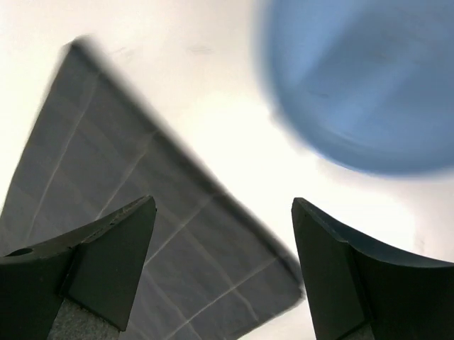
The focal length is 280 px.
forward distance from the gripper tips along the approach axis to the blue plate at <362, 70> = 11.4 centimetres
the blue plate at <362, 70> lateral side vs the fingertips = right
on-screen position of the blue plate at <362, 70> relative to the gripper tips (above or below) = above
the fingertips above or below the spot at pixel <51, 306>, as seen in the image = above
